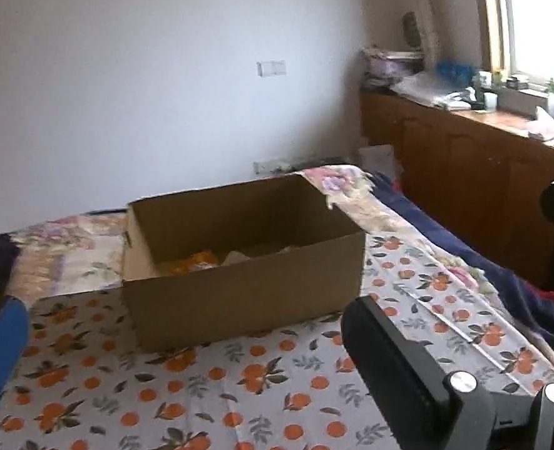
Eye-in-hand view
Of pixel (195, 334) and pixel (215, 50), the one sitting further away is pixel (215, 50).
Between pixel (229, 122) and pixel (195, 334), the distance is 1.90 metres.
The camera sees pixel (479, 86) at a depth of 1.74 metres.
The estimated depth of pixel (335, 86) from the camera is 2.33 metres.
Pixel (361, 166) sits 2.32 metres from the camera.
